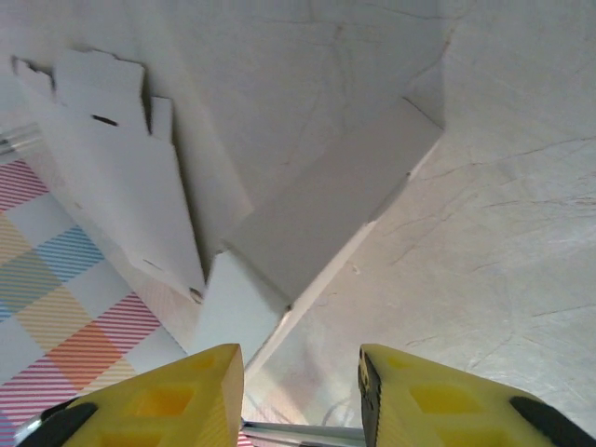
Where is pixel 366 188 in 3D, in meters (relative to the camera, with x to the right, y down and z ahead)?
(0.027, -0.013, 0.135)

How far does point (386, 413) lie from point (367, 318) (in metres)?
0.233

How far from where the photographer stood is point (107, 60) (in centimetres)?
31.9

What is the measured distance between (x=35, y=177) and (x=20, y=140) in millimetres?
123

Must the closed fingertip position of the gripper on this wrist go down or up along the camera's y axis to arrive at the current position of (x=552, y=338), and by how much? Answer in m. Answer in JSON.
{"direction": "down", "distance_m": 0.028}

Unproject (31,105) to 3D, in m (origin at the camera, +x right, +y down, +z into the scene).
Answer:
(-0.359, -0.163, 0.495)

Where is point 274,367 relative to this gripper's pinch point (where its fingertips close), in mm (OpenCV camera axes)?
(-26, 143, 364)

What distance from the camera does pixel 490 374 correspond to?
24.3 centimetres

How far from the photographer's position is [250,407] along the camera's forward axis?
603 millimetres

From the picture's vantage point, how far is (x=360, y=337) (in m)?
0.311

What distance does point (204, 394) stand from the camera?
67 millimetres

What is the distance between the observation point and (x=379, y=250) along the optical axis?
0.247m

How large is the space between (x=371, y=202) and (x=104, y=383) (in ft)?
2.280

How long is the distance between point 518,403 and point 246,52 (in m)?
0.226

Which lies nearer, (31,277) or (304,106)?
(304,106)

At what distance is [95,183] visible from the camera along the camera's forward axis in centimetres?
46.7

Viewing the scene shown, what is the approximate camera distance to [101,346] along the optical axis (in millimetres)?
666

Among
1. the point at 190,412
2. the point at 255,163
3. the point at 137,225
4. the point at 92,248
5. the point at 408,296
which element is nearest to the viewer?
the point at 190,412

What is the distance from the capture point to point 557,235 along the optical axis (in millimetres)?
171

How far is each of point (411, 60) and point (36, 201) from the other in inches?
30.49

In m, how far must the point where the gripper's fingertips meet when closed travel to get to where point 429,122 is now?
0.137

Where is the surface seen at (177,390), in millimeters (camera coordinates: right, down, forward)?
(-23, 32, 71)

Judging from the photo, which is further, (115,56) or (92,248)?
(92,248)

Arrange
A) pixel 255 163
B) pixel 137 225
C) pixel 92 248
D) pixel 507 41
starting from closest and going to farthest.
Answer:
pixel 507 41 < pixel 255 163 < pixel 137 225 < pixel 92 248

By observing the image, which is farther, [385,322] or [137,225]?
[137,225]

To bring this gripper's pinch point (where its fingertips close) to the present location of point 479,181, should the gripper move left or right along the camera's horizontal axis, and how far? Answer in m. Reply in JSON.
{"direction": "right", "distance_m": 0.091}

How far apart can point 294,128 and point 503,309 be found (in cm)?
16.6
